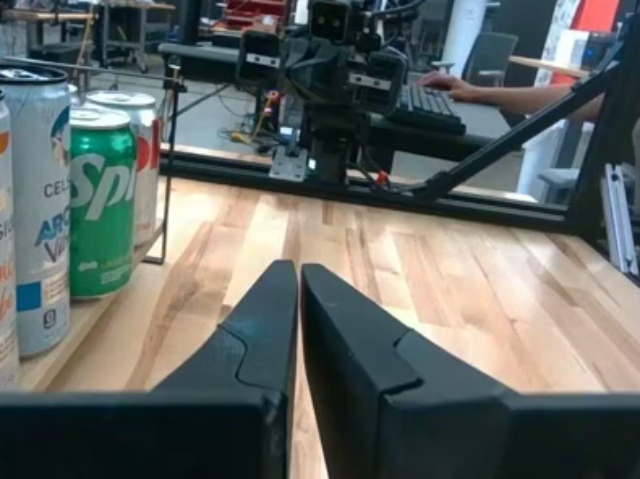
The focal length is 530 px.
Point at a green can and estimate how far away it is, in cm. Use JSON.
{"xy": [101, 128], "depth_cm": 34.0}
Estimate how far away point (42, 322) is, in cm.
29.4
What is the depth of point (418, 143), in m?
1.04
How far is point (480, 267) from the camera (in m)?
0.57
